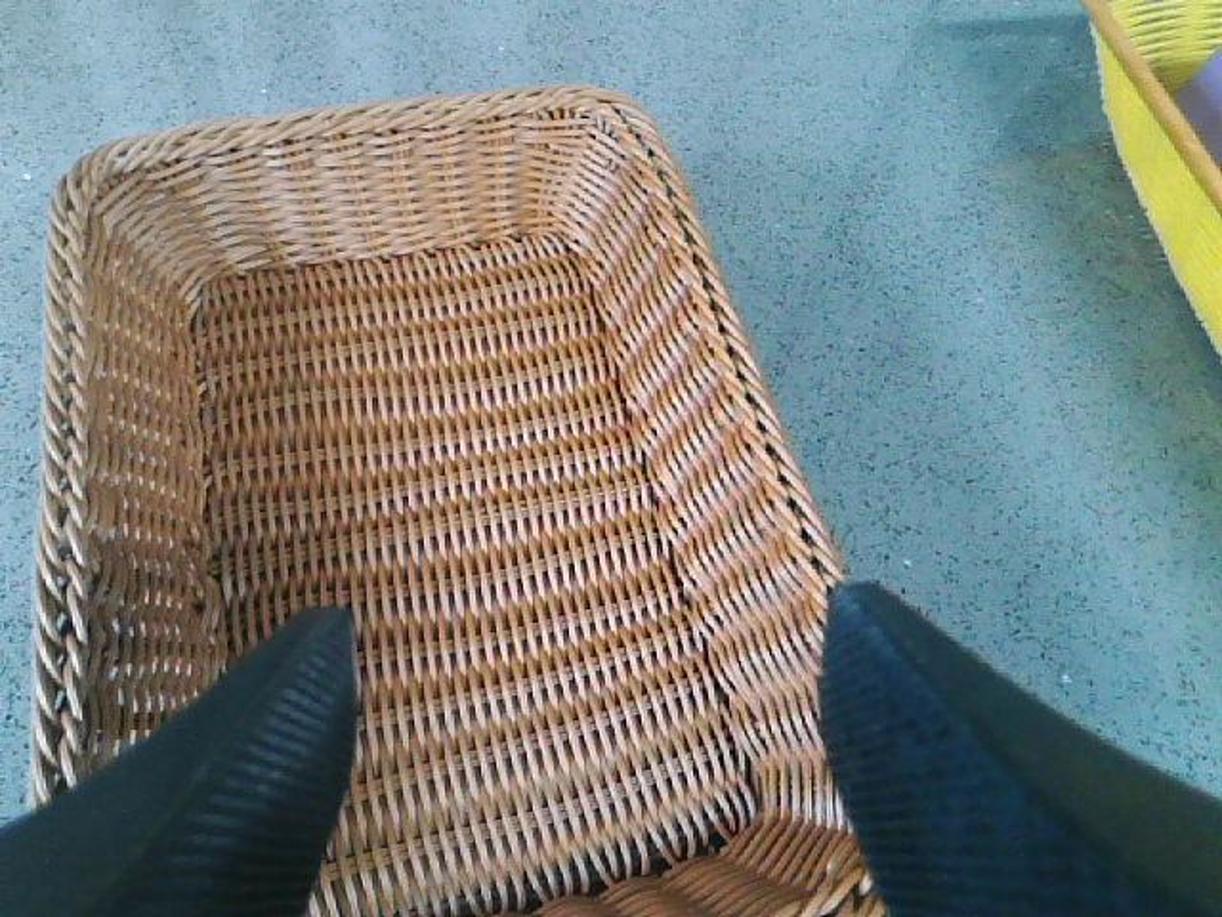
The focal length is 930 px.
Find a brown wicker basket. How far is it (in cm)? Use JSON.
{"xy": [401, 362], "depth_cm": 39.8}
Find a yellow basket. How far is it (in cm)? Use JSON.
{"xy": [1165, 48], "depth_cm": 51.5}
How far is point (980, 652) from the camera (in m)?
0.37
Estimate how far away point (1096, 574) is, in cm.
38.9
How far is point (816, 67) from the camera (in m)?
0.54
